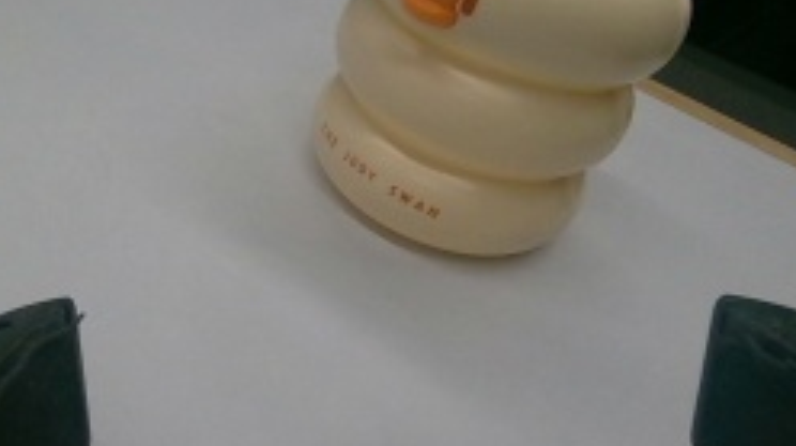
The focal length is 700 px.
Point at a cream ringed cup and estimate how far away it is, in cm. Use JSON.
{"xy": [492, 85], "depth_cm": 19.9}
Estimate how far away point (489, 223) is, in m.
0.23
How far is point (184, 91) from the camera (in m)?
0.28
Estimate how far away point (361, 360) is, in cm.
19.6
